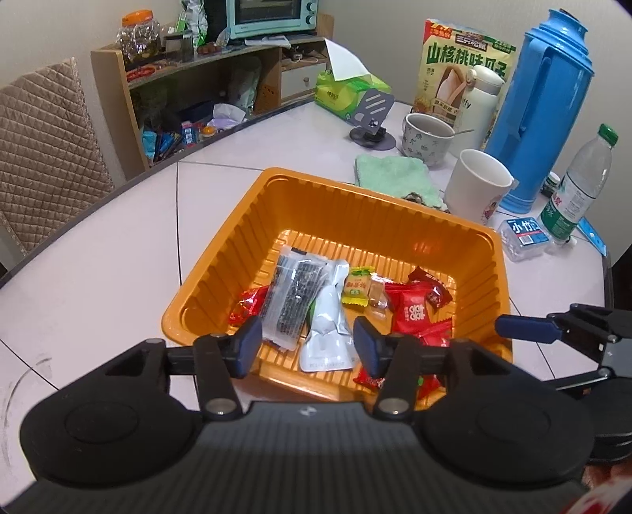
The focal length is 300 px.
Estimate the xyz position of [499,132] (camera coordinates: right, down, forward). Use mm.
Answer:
(308, -187, 372)

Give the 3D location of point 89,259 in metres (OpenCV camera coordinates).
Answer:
(-0.280, 0.013, 0.302)

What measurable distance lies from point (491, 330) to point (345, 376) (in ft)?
0.45

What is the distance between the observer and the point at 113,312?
263 mm

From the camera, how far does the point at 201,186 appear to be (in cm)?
39.9

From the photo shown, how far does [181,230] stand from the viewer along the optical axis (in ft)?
1.13

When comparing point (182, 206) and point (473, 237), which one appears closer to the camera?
point (473, 237)

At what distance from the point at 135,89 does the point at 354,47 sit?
92.1cm

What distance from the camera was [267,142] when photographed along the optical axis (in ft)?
1.58

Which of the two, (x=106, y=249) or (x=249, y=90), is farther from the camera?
(x=249, y=90)

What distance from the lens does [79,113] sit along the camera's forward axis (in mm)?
626

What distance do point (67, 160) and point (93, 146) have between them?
0.333 ft

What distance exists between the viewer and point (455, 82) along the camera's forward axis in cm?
46.1

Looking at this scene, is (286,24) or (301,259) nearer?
(301,259)

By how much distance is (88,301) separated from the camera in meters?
0.27

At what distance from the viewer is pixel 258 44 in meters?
0.85

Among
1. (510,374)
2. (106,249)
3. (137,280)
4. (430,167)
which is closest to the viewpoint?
(510,374)

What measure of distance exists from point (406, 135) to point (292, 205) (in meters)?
0.26

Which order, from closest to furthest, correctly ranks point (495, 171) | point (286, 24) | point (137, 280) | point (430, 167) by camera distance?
point (137, 280) < point (495, 171) < point (430, 167) < point (286, 24)

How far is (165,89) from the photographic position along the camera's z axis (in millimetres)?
1002

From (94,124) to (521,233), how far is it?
4.440ft

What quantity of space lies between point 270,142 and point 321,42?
0.94 meters

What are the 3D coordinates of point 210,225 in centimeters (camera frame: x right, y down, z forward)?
(-12.0, -3.0, 35.2)
